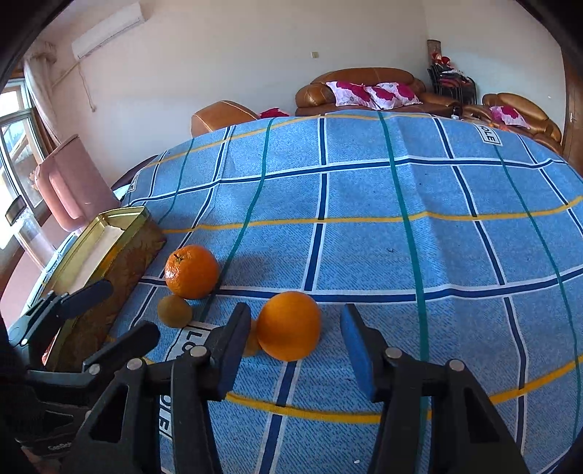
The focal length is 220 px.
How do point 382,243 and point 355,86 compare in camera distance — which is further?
point 355,86

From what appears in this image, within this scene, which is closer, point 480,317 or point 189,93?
point 480,317

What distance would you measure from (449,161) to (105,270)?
384 mm

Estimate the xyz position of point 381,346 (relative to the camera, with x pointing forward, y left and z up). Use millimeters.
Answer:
(73, -32, -35)

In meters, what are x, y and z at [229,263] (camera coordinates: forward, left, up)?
(0.193, 0.058, -0.011)

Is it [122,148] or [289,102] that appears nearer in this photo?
[122,148]

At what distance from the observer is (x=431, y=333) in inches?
4.29

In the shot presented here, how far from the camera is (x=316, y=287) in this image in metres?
0.15

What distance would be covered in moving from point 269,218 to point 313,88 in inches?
94.97

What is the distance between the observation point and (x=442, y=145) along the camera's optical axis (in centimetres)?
19.8

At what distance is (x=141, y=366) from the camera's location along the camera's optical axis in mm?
59

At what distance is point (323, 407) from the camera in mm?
98

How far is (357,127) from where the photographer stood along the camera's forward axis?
0.23 meters

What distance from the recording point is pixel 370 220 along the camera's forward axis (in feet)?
0.62

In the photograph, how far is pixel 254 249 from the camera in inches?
7.75

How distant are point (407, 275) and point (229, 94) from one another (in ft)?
8.22

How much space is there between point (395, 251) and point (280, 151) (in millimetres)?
187

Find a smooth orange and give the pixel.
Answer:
(289,331)
